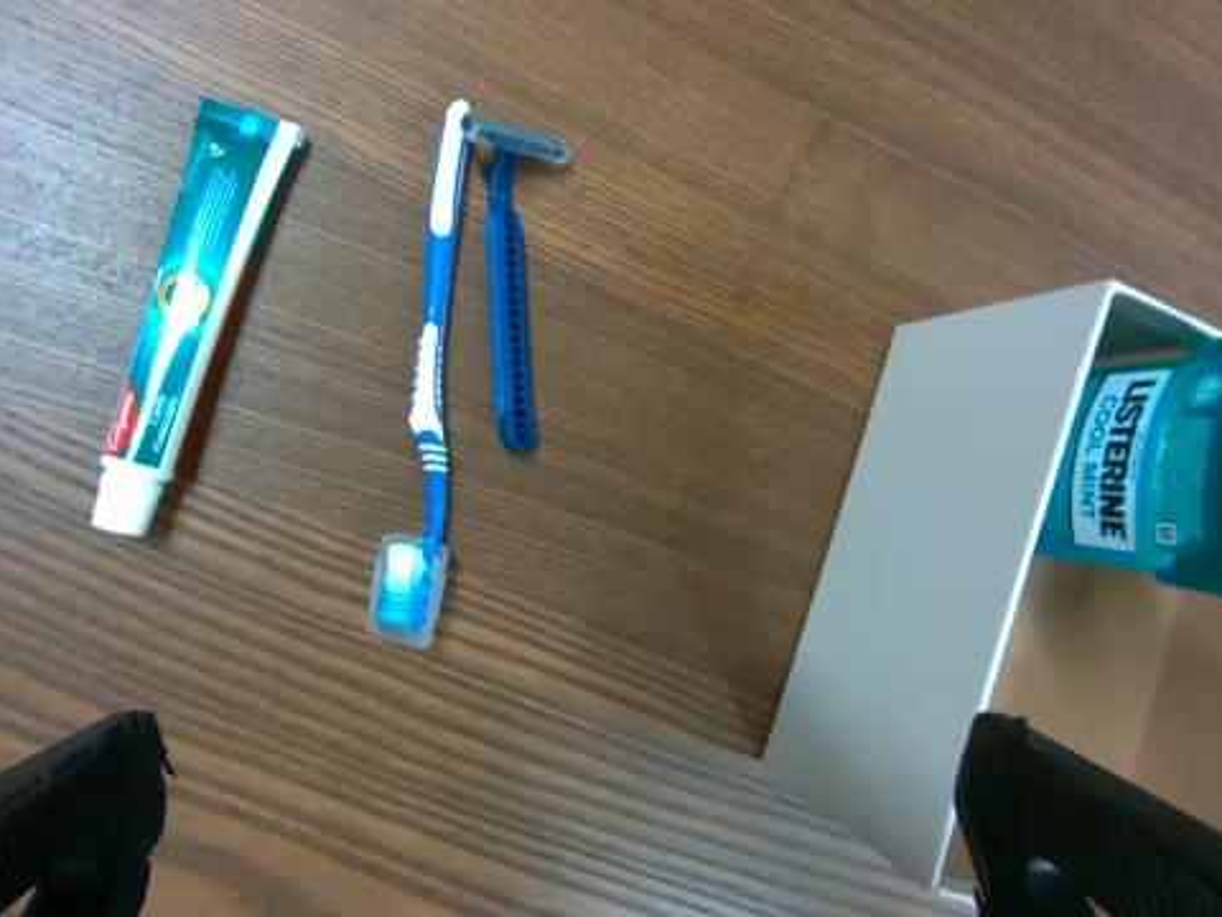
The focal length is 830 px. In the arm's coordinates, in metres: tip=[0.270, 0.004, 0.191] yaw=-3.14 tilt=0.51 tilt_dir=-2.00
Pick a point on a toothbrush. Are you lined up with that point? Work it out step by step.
Toothbrush: at (416, 559)
Going straight down, the gripper lands at: (432, 561)
Gap right in the image ≈ -0.006 m
Gap up in the image ≈ 0.001 m
Image right, in the arm's axes = (cos(yaw), sin(yaw)) = (cos(-3.14), sin(-3.14)) = (-1.000, -0.002)
Image up, in the arm's axes = (-sin(yaw), cos(yaw)) = (0.002, -1.000)
Move = gap right × image right + gap up × image up = -0.006 × (-1.000, -0.002) + 0.001 × (0.002, -1.000) = (0.006, -0.001) m
Target = tip + move = (0.270, 0.004) + (0.006, -0.001) = (0.276, 0.003) m
Distance to move = √(0.006² + (-0.001)²) = 0.006 m
Lined up (within 0.02 m)? 0.006 < 0.02, so yes
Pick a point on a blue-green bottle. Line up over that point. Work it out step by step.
Blue-green bottle: at (1218, 475)
Going straight down, the gripper lands at: (432, 561)
Gap right in the image ≈ 0.202 m
Gap up in the image ≈ 0.033 m
Image right, in the arm's axes = (cos(yaw), sin(yaw)) = (cos(-3.14), sin(-3.14)) = (-1.000, -0.002)
Image up, in the arm's axes = (-sin(yaw), cos(yaw)) = (0.002, -1.000)
Move = gap right × image right + gap up × image up = 0.202 × (-1.000, -0.002) + 0.033 × (0.002, -1.000) = (-0.202, -0.033) m
Target = tip + move = (0.270, 0.004) + (-0.202, -0.033) = (0.068, -0.029) m
Distance to move = √((-0.202)² + (-0.033)²) = 0.205 m
Already lined up (within 0.02 m)? 0.205 ≥ 0.02, so no
